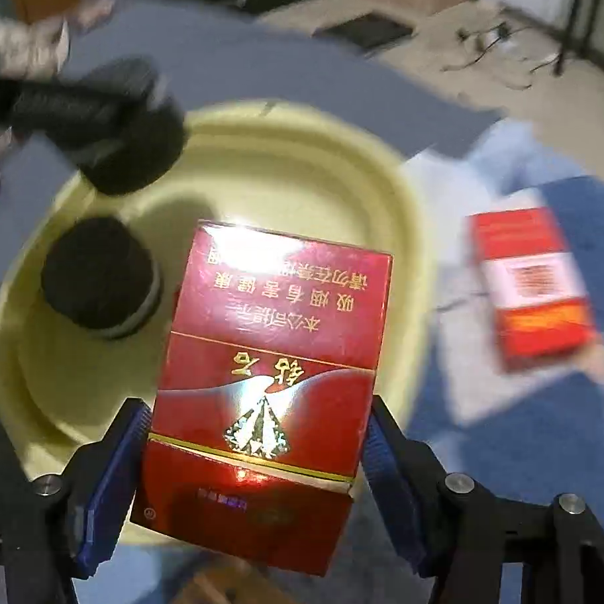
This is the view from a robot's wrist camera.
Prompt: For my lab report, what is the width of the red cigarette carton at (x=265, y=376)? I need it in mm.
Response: 55 millimetres, roughly.

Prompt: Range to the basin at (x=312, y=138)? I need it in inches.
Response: It's roughly 10.9 inches from the lens.

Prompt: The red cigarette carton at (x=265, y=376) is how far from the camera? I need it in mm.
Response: Approximately 102 millimetres.

